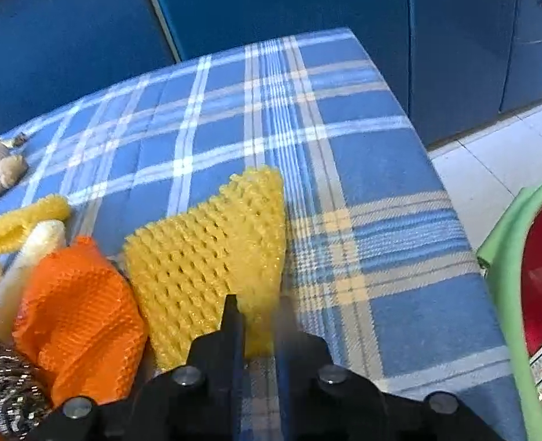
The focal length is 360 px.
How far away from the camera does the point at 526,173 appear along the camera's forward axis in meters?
0.808

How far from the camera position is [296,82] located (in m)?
0.261

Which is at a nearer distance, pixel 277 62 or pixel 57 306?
pixel 57 306

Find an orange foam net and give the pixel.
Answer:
(76,318)

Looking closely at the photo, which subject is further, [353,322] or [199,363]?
[353,322]

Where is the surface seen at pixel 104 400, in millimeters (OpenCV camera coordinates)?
(-65, 72, 117)

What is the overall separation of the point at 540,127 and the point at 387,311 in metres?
1.179

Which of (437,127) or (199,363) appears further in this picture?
(437,127)

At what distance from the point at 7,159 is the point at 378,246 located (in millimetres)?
326

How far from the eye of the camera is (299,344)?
94 millimetres

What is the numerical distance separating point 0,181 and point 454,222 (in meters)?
0.361

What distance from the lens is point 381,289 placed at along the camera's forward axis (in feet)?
0.476

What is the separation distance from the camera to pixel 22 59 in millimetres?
425

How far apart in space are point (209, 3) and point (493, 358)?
568mm

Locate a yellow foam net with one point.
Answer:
(203,255)

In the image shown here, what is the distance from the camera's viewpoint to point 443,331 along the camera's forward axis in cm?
12.7

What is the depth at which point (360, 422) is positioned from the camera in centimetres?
6.3

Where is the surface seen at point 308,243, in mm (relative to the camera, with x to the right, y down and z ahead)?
(18, 11, 168)

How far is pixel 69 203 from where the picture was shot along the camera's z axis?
0.756 ft
